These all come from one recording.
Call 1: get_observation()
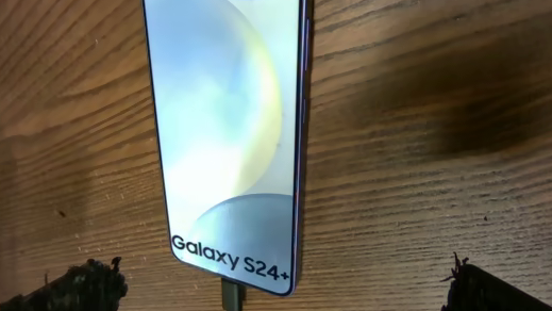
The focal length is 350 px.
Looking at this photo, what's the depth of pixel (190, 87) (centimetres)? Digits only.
15.3
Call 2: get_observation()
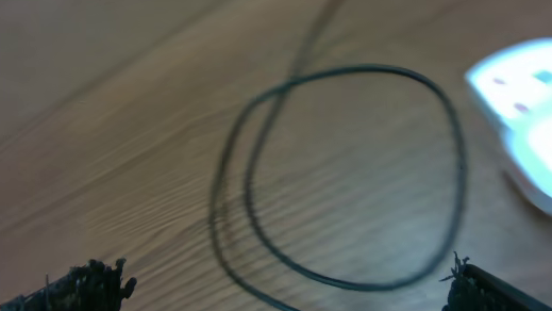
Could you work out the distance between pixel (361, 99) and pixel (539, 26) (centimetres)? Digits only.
13.5
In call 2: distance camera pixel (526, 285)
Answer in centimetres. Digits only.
18.9
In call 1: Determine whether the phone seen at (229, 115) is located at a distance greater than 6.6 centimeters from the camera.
Yes.
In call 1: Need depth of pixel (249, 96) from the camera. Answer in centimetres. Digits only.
14.2
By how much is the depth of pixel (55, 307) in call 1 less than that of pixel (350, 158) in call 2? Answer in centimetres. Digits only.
19.7
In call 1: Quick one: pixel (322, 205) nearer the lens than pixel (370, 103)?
No.
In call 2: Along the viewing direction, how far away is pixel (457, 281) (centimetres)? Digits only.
9.1
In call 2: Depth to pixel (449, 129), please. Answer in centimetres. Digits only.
24.0
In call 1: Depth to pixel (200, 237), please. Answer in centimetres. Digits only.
18.1
